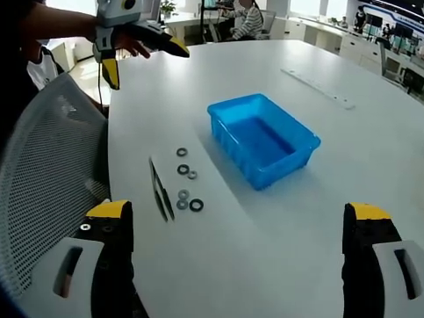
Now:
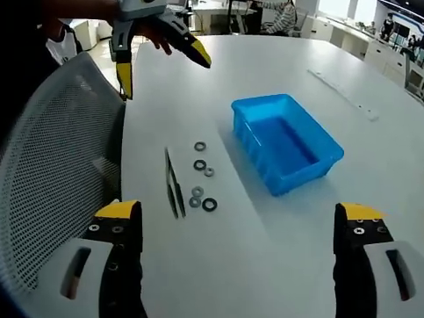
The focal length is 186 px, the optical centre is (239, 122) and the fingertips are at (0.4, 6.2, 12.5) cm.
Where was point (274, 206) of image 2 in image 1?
[258, 200]
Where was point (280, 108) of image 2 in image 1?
[255, 108]
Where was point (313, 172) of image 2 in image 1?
[292, 162]
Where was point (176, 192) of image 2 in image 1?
[163, 197]
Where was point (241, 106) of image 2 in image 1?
[217, 109]
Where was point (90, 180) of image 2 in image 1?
[81, 195]
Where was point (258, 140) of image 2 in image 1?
[235, 139]
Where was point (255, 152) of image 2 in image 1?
[234, 151]
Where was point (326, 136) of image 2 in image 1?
[303, 128]
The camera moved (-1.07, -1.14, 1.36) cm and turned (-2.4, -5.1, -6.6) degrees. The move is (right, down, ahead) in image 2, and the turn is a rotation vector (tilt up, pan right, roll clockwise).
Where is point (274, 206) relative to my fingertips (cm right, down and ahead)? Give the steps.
In image 1: (258, 200)
Lens distortion: too large to triangulate
Estimated depth ≈ 22.6 cm
Right of the camera ≈ 4.6 cm
Down from the camera ≈ 11.2 cm
From the fingertips = (right, down, depth) − fingertips = (4.6, 11.2, 22.6) − (0.4, 6.2, 12.5) = (4.2, 5.0, 10.1) cm
If I closed now, would that point be between the fingertips? no
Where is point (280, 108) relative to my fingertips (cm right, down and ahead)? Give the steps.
In image 1: (255, 108)
Lens distortion: small
With the camera's turn undone = (255, 108) rotated by (2.4, 5.1, 6.6) degrees = (274, 103)
Disparity in x = 274 − 280 = -6 px, too small to triangulate
Estimated depth ≈ 36.1 cm
Right of the camera = (x − centre x) × depth / focal length = (280 − 239) × 36.1 / 186 = 8.0 cm
Down from the camera = (y − centre y) × depth / focal length = (108 − 122) × 36.1 / 186 = -2.7 cm
From the fingertips = (right, down, depth) − fingertips = (8.0, -2.7, 36.1) − (0.4, 6.2, 12.5) = (7.6, -8.9, 23.6) cm
If I closed now, would that point be between the fingertips? no
